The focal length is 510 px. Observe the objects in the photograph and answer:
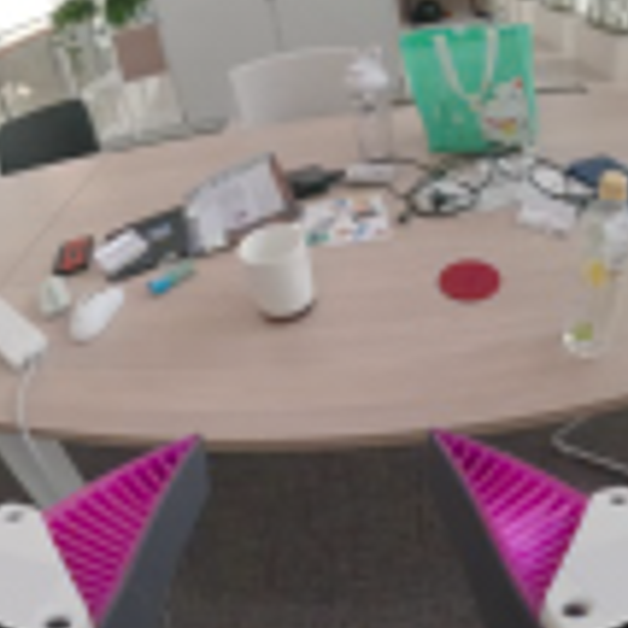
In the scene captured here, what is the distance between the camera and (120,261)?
2.834 feet

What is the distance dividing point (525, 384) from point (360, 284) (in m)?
0.287

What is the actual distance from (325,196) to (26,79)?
16.012 feet

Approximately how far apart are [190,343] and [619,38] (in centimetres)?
384.0

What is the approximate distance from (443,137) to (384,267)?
0.398 m

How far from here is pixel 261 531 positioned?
4.010ft

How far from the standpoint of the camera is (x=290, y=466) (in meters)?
1.366

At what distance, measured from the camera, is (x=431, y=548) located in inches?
43.42

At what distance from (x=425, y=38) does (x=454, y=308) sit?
0.563 meters

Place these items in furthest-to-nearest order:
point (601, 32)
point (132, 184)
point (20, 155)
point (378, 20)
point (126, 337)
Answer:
point (601, 32) → point (378, 20) → point (20, 155) → point (132, 184) → point (126, 337)

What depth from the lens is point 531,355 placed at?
571 mm

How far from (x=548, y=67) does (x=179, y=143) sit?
350.5cm

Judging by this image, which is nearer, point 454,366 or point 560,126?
point 454,366

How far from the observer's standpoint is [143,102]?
3641 mm

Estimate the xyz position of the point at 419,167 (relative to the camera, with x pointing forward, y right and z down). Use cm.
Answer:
(97.5, 21.1, -28.7)

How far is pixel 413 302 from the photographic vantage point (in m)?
0.688

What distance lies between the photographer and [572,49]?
3.589m

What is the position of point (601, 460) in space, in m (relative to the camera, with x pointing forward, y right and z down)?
(1.190, 0.767, 0.421)

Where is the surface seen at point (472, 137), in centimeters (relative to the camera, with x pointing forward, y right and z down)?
(96.3, 32.4, -34.9)

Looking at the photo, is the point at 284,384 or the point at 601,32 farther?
the point at 601,32

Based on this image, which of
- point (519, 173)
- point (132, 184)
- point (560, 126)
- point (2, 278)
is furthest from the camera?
point (132, 184)

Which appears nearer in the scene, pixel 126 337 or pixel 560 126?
pixel 126 337

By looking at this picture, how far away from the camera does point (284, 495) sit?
1.297 metres
